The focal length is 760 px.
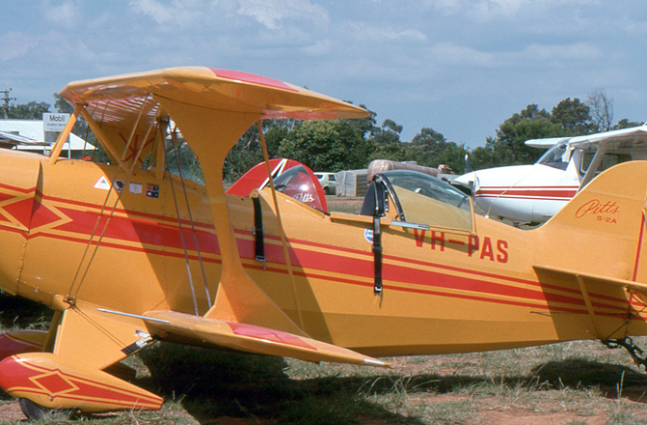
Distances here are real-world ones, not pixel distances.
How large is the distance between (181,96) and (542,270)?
139 inches

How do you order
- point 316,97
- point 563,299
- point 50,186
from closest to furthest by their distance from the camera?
point 316,97, point 50,186, point 563,299

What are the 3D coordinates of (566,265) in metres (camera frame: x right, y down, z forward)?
(2.13, 0.47, 6.82)

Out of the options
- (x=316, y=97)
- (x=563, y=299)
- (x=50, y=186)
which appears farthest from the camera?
(x=563, y=299)

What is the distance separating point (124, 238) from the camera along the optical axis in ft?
18.8

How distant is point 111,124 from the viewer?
20.1 feet

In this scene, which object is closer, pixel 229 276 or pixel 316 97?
pixel 316 97

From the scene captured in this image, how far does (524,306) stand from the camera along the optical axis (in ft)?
21.9

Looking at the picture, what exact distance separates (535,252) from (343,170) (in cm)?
4416

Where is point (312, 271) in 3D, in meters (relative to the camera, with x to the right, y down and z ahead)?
(-0.09, 0.47, 6.08)

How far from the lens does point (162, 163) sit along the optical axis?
5.94 m

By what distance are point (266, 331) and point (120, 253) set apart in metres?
1.53

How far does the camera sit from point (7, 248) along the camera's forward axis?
18.3ft

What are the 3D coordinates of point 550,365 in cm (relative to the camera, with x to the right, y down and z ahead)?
(229, 155, 778)

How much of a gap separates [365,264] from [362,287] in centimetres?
19

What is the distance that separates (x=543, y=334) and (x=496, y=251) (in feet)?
2.80

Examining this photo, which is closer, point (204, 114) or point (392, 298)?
point (204, 114)

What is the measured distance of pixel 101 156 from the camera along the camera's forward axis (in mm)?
7331

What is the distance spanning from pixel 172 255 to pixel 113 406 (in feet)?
3.98

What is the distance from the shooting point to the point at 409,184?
662 centimetres

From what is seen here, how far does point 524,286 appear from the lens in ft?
21.9

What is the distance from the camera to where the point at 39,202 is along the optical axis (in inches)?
221
